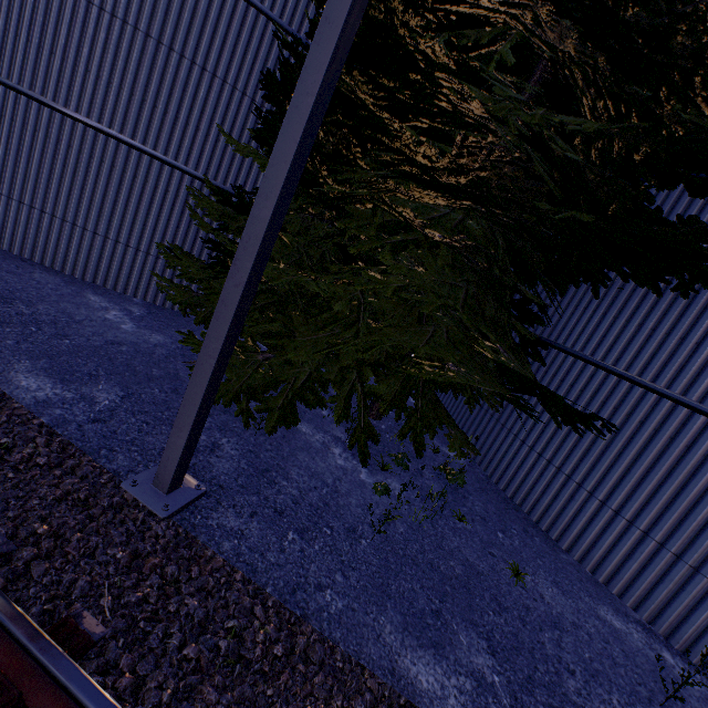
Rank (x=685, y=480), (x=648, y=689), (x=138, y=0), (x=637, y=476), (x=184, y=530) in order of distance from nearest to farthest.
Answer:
(x=184, y=530), (x=648, y=689), (x=685, y=480), (x=637, y=476), (x=138, y=0)

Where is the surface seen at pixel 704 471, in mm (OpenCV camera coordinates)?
(4513, 1518, 4562)

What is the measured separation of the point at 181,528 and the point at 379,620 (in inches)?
72.4

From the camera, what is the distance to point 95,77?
20.2ft

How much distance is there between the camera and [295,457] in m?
4.66

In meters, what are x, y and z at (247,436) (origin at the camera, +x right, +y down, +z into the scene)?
(-1.39, 1.08, 4.62)

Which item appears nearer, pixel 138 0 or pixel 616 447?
pixel 616 447

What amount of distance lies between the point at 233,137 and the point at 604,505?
9.08 metres

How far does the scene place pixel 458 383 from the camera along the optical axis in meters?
6.10

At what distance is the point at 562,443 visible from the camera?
5945 mm

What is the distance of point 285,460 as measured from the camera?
4504 mm

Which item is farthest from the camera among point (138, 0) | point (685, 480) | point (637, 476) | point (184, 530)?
point (138, 0)

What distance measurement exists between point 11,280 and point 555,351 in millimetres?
9366

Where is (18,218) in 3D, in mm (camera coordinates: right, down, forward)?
(-6302, -2544, 6645)

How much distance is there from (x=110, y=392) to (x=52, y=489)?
177cm

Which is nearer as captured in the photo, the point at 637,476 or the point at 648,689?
the point at 648,689

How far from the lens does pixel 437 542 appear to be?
4.32 metres

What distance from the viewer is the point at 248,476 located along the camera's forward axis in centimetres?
393

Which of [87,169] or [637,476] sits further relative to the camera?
[87,169]

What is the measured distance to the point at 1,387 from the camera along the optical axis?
11.6 ft

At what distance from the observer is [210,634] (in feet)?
7.34

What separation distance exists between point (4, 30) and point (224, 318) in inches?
302

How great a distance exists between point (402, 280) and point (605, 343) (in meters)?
3.96
